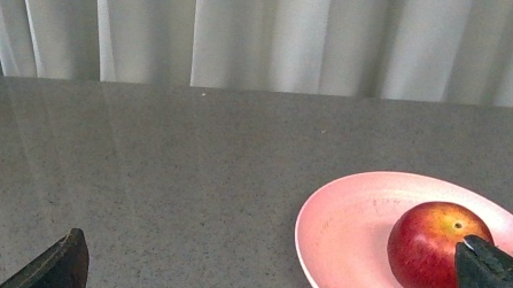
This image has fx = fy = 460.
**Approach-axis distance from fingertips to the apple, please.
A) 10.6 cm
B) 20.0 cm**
B

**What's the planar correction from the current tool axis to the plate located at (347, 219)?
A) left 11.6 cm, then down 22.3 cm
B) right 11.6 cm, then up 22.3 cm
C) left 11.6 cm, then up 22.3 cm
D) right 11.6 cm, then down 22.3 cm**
D

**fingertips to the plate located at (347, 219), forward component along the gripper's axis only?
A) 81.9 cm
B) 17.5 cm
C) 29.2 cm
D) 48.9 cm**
C

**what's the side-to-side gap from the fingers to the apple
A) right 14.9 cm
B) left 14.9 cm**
A

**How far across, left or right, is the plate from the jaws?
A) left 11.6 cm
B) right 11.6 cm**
B

